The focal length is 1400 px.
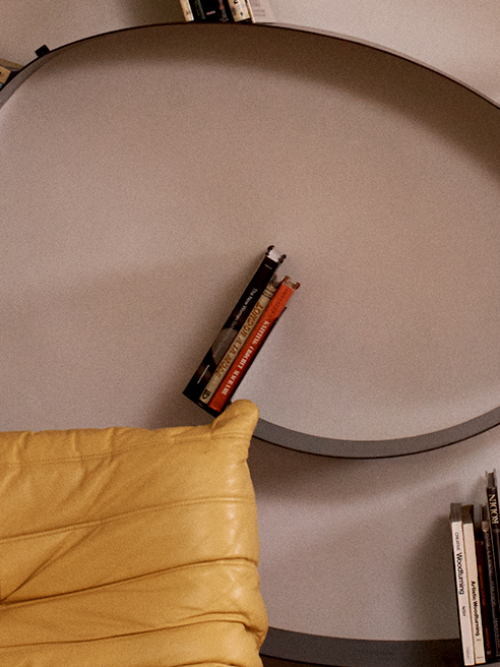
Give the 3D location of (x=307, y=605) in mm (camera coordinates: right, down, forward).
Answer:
(135, 624, 3259)

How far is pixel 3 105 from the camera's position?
3135mm

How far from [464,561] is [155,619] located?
0.83 m

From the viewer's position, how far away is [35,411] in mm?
3264

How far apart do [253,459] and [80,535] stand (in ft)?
2.36

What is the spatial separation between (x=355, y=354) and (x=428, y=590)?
1.86ft

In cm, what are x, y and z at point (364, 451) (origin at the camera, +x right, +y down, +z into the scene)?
(25, 26, 306)

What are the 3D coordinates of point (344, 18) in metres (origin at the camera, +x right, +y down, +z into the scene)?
(0.21, -0.71, 3.11)

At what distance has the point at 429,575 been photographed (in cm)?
321

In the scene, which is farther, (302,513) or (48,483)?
(302,513)

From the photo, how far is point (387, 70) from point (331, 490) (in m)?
0.96

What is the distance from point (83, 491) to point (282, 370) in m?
0.71

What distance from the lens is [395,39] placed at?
310cm

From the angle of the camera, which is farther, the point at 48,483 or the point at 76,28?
the point at 76,28

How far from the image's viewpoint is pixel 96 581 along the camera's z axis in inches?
101

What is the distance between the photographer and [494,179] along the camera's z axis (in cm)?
310

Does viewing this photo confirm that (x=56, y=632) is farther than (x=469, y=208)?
No

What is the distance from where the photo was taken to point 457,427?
3.04 m

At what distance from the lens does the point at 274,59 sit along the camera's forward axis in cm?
313

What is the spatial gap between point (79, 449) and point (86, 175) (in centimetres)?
79

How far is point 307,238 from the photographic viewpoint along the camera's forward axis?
318 cm
